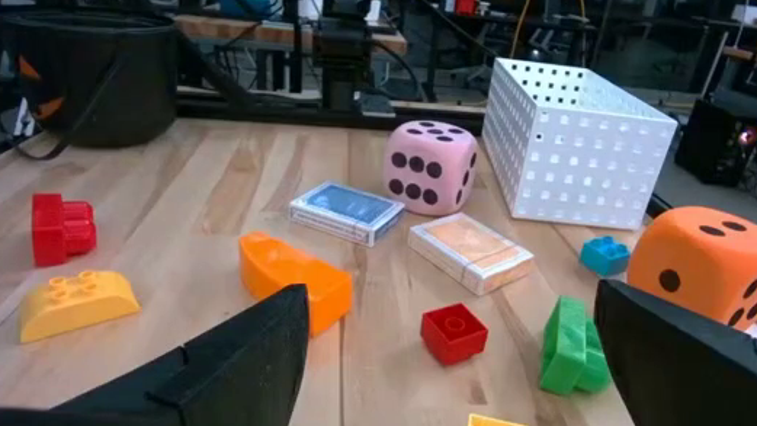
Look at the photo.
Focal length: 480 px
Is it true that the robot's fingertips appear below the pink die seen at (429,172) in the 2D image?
yes

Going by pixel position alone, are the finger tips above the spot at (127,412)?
yes

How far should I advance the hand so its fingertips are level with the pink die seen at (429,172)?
35.7 centimetres

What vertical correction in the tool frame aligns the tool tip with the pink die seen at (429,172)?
down 5.6 centimetres

